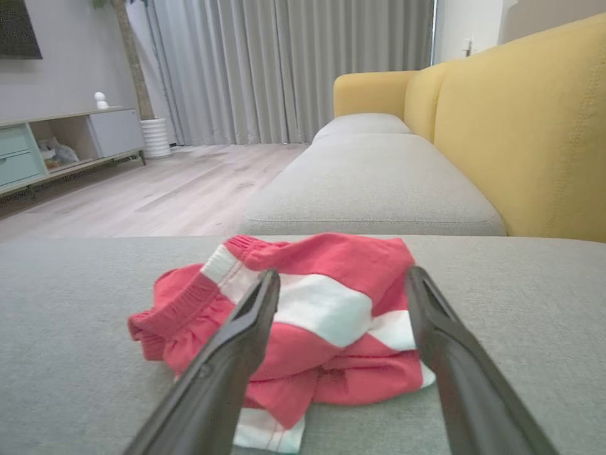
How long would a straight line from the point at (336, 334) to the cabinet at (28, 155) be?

Around 252 cm

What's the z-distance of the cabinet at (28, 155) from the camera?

Around 202 cm

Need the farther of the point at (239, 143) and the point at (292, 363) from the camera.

The point at (239, 143)

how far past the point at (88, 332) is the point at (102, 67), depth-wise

Around 271 cm

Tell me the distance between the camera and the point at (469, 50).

Around 192 cm

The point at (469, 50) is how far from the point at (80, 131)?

Around 275 cm

